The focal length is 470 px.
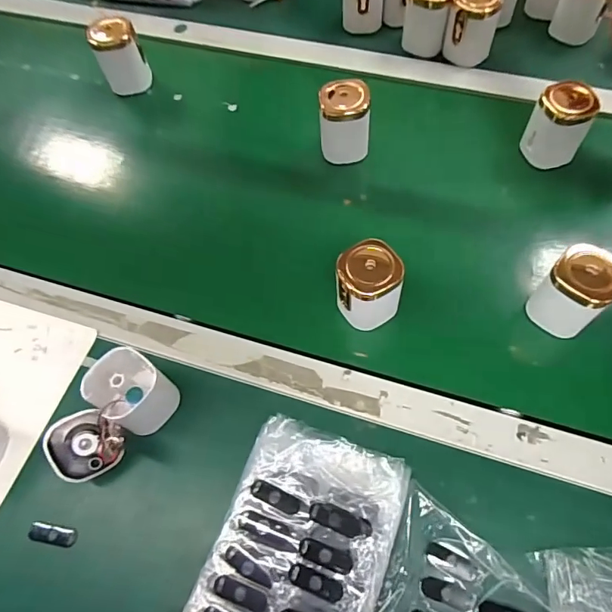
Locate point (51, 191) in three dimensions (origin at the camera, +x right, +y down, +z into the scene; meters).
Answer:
(-0.556, -0.251, 1.048)

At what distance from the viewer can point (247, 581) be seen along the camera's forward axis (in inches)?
12.98

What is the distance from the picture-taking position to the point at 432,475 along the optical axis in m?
0.391

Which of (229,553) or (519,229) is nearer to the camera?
(229,553)

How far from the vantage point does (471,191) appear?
0.629m

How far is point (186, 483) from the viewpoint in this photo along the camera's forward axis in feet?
1.553

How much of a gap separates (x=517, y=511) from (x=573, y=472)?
0.057m

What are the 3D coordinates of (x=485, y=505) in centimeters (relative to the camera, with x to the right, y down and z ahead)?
(14.8, 16.5, 37.5)

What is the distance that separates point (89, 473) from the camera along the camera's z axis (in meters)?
0.391

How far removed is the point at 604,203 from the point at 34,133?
100.5 centimetres

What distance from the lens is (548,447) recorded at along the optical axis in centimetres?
38.7

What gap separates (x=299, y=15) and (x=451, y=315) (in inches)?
19.31

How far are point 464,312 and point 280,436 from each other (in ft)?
1.275

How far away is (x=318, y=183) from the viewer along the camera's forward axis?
0.656m

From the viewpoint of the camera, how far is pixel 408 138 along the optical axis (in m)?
0.620

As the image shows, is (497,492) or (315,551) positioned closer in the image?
(315,551)

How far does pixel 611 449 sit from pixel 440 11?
1.772 feet

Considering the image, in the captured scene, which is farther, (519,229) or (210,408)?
(519,229)

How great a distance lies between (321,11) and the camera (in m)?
0.693

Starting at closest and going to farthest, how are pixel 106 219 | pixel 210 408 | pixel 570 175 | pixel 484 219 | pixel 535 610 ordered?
pixel 535 610 → pixel 210 408 → pixel 570 175 → pixel 484 219 → pixel 106 219

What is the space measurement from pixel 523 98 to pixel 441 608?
56.3cm

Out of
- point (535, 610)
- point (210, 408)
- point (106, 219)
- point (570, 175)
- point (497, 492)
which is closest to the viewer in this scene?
point (535, 610)

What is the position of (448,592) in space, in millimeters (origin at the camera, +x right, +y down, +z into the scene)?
(109, 219, 346)
